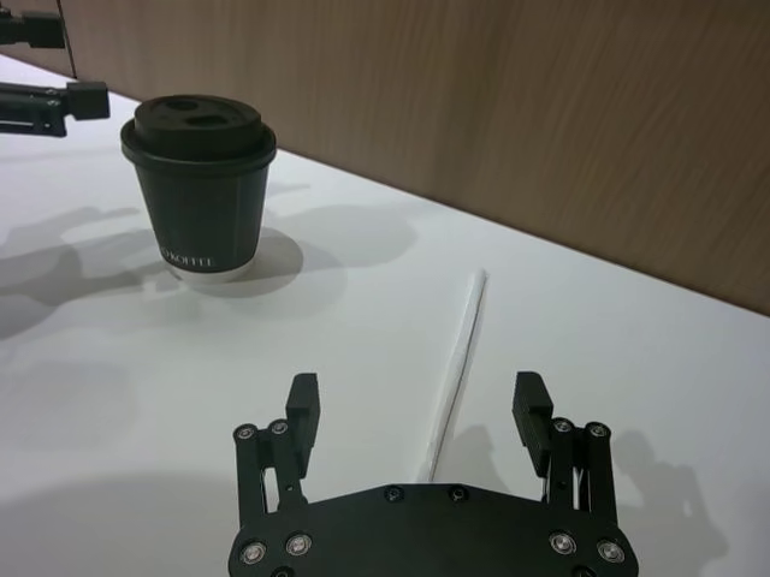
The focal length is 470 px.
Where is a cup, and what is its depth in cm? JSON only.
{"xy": [202, 192], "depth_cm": 27.0}
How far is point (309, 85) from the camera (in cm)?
46.6
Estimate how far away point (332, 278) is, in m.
0.354
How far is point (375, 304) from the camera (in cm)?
33.9
